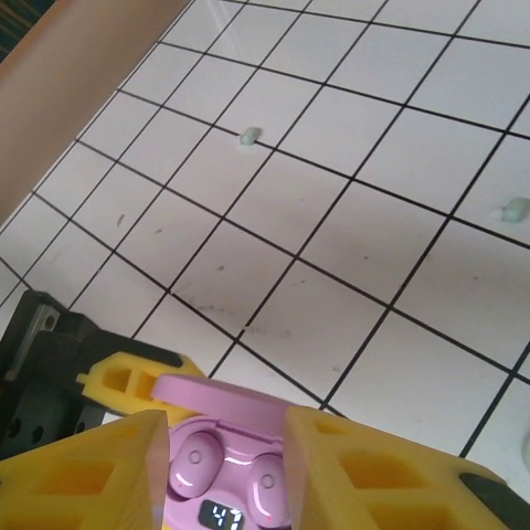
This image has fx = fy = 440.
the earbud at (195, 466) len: 1 inch
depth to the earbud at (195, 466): 6 inches
